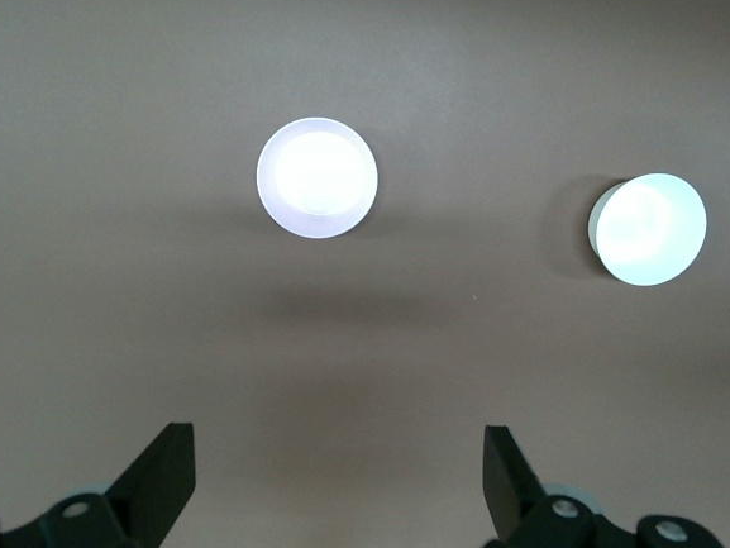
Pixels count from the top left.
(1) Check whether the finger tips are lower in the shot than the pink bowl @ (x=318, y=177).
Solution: Yes.
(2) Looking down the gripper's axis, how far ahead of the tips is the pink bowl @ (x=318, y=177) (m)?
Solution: 0.383 metres.
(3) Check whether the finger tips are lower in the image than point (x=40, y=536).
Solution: No.
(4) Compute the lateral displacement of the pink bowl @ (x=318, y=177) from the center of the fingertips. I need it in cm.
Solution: 4.9 centimetres left.
